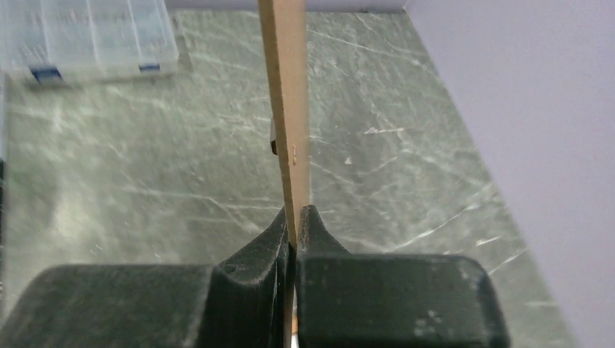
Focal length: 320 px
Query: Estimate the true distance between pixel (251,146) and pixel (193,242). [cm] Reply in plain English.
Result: The distance separating pixel (251,146) and pixel (193,242) is roughly 15.6 centimeters.
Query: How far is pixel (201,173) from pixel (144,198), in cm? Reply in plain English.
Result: The Euclidean distance from pixel (201,173) to pixel (144,198) measures 7.6 centimeters.
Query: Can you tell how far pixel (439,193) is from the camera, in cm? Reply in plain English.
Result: The distance between the lens and pixel (439,193) is 52.4 centimeters.
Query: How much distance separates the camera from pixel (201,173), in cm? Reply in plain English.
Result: Seen from the camera, pixel (201,173) lies at a depth of 42.8 centimeters.
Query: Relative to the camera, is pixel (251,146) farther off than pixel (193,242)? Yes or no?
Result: yes
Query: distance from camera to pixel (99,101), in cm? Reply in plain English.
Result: Looking through the camera, pixel (99,101) is about 42.8 centimeters away.
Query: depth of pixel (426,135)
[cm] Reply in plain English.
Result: From the look of it, pixel (426,135) is 56.7 centimeters from the camera.
